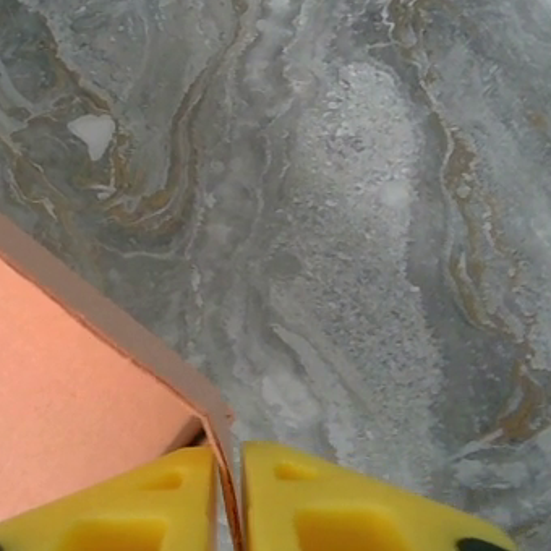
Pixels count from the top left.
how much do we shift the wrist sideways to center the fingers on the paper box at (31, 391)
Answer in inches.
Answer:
Left: 1.3 inches
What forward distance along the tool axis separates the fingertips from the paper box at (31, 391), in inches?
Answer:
0.6 inches
